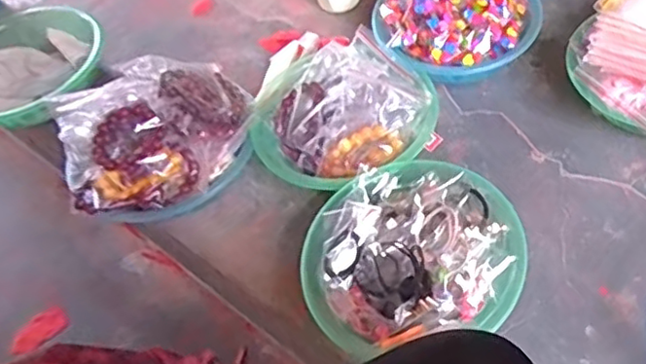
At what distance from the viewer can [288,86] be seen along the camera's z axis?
0.880m

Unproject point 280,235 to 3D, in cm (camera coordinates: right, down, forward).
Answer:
(-4.7, 6.5, 80.1)

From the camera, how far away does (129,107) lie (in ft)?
2.738

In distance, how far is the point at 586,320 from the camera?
25.60 inches

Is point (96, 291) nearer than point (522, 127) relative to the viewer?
No

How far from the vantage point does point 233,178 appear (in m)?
0.829

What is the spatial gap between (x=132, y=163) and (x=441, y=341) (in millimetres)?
506

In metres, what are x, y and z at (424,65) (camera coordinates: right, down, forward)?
(0.141, -0.160, 0.839)

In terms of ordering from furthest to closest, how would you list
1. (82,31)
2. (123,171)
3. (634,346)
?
1. (82,31)
2. (123,171)
3. (634,346)

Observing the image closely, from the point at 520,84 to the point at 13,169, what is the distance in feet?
3.121

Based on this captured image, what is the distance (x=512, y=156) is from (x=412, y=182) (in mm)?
166

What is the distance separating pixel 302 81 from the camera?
34.15 inches

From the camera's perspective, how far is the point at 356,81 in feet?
2.666

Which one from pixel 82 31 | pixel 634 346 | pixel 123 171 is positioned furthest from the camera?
pixel 82 31

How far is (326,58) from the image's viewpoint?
0.868 meters

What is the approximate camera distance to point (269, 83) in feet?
2.989

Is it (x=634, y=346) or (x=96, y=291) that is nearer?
(x=634, y=346)

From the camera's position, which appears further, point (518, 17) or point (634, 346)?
point (518, 17)

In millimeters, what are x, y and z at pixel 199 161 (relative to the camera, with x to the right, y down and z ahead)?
(-146, -27, 821)

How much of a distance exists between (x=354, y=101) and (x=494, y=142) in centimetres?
19.6

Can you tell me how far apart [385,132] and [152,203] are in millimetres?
298

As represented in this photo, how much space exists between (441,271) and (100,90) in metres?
0.489

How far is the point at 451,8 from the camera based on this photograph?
836 millimetres
